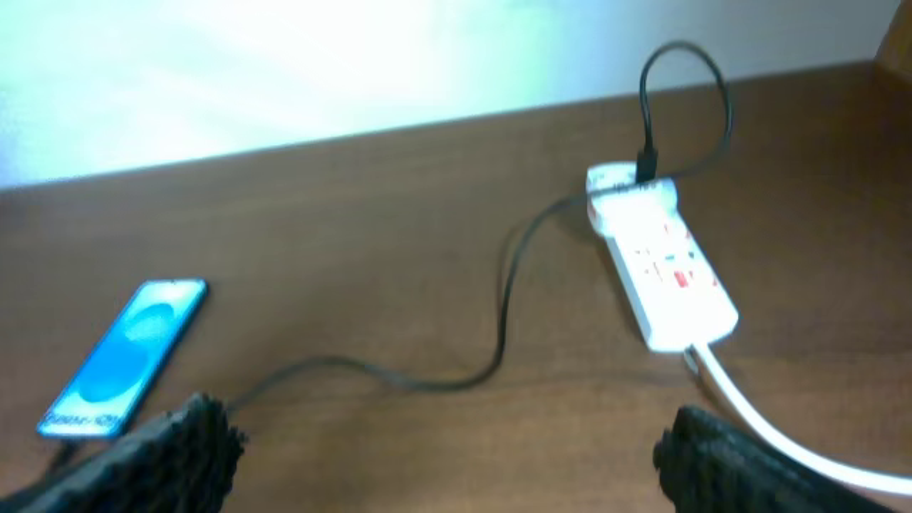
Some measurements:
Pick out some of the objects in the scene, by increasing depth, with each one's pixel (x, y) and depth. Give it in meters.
white power strip: [679, 301]; 0.336 m
blue smartphone: [100, 401]; 0.362 m

